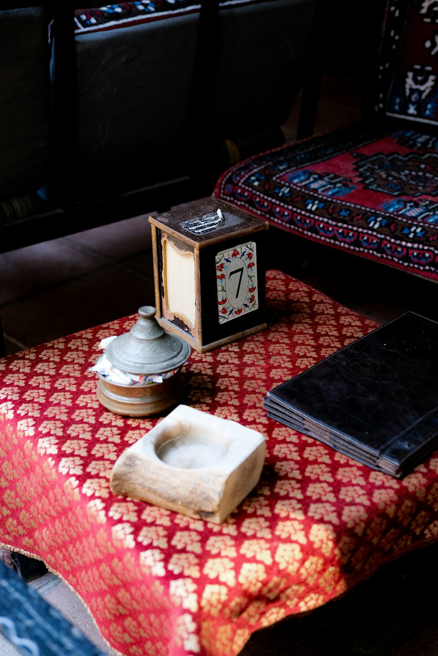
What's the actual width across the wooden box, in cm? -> 12.3cm
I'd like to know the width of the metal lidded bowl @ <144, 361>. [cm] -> 10.8cm
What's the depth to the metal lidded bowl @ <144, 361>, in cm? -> 105.0cm
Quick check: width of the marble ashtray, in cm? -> 13.6cm
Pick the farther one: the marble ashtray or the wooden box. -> the wooden box
